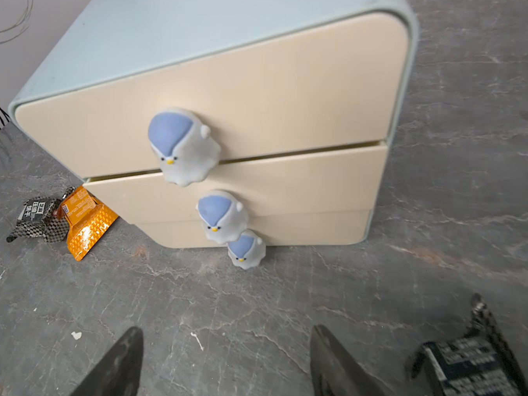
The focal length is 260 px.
Operator: If the rule is 'grab the black packet at (473,370) unless it is farther from the camera than the orange packet at (88,213)', should the black packet at (473,370) be grabbed?
A: no B: yes
Robot: B
Operator: With pixel rows counted downward from the top edge, which has the smaller row number, the orange packet at (88,213) or the black packet at (473,370)?
A: the orange packet B: the black packet
Robot: A
Operator: Suppose I mirror this picture across its vertical axis. Would the orange packet at (88,213) then appear on the right or left?
A: left B: right
Robot: B
Operator: If the items were numbered upward starting from the bottom of the picture, which of the black packet at (473,370) or the orange packet at (88,213) gets the larger number?
A: the orange packet B: the black packet
Robot: A
Operator: Loading items starting from the right side of the image, is the black packet at (473,370) loaded after or before the orange packet at (88,213)?
A: after B: before
Robot: B
Operator: Does the orange packet at (88,213) fall short of being as close to the camera as the black packet at (473,370)?
A: no B: yes
Robot: B
